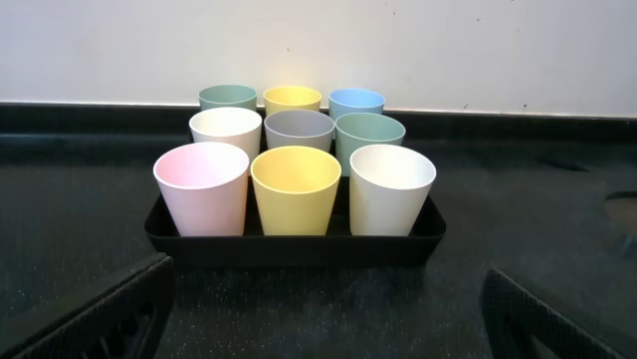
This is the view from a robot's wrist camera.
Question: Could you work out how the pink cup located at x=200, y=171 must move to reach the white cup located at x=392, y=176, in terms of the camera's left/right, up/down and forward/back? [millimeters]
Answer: 180mm right; 4mm down; 14mm forward

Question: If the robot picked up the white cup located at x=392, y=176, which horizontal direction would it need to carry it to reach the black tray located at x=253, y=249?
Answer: Left

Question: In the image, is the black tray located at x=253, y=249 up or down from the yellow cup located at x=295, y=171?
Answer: Down

